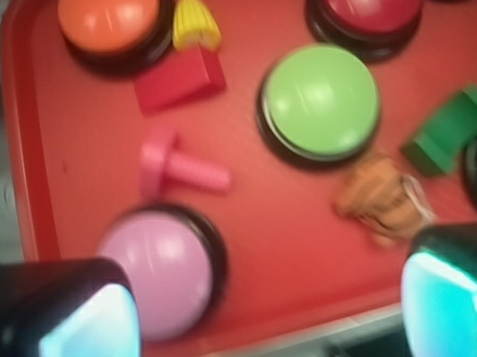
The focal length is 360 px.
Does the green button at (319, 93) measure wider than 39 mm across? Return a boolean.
True
